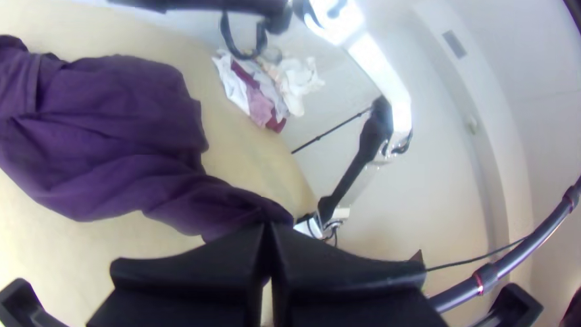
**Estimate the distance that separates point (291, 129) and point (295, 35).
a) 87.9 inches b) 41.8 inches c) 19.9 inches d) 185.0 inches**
b

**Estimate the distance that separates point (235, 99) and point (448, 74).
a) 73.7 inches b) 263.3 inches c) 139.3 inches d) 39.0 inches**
a

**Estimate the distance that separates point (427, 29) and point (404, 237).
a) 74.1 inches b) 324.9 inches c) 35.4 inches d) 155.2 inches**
a

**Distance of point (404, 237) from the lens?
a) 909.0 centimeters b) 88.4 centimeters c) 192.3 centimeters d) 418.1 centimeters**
c

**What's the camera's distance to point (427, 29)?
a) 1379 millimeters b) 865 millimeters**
a

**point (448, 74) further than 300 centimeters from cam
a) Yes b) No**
b

